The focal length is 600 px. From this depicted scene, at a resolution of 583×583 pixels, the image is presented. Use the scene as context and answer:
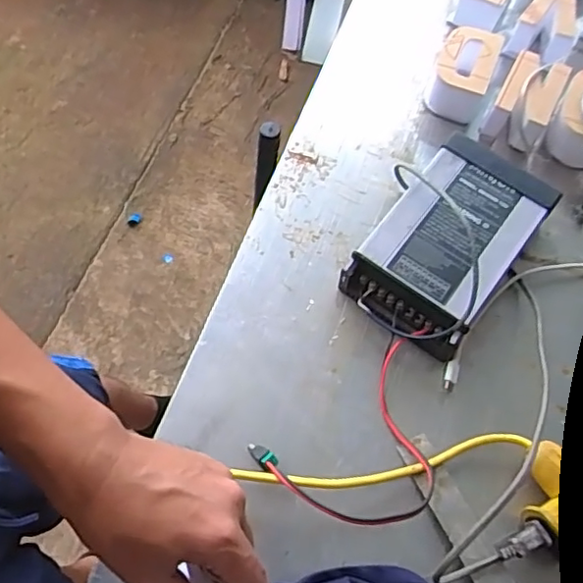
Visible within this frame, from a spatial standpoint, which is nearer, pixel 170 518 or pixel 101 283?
pixel 170 518

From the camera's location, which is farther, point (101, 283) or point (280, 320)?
point (101, 283)

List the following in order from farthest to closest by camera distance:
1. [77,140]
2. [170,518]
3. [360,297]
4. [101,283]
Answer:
[77,140], [101,283], [360,297], [170,518]

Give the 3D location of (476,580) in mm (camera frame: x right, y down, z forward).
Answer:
(131, 205, 421)

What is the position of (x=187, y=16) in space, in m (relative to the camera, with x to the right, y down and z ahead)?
(-0.315, -0.838, 1.813)

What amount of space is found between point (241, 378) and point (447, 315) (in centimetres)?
17.6

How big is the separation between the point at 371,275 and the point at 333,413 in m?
0.122

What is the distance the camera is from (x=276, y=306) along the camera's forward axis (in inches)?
20.59

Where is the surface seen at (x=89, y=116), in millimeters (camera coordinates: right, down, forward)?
(-550, -478, 1623)

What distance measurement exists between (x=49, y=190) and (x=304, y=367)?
125.5 cm

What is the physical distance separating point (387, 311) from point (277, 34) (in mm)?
1506

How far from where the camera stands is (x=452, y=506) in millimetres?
447

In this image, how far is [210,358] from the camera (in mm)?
502

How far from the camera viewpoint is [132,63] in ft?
5.512

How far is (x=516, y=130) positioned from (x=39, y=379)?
495 mm

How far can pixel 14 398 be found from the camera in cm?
30.2

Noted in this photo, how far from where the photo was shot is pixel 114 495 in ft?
1.038

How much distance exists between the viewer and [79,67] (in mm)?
1713

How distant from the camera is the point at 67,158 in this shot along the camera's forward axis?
1582mm

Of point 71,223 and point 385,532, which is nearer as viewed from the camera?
point 385,532

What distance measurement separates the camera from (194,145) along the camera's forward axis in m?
1.603

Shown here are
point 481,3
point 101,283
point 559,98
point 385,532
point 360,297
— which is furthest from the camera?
point 101,283

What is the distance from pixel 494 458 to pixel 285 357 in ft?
0.614
